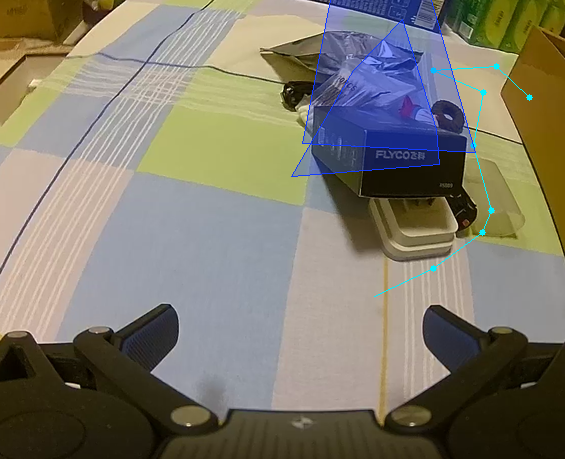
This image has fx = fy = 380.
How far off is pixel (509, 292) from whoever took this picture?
27.7 cm.
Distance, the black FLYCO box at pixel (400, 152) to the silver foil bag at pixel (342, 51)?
24.5 cm.
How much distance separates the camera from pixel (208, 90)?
38.2 cm.
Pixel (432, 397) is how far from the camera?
6.5 cm.
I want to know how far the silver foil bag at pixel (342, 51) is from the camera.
40.8 cm.
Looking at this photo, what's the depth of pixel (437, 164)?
23.2 cm.
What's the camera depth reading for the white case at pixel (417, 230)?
26.9 cm.
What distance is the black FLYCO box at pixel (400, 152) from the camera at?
22.5 cm.
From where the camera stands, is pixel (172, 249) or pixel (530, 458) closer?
Pixel (530, 458).
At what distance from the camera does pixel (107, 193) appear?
28.9 cm.
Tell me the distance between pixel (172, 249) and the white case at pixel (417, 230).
18.2 cm.
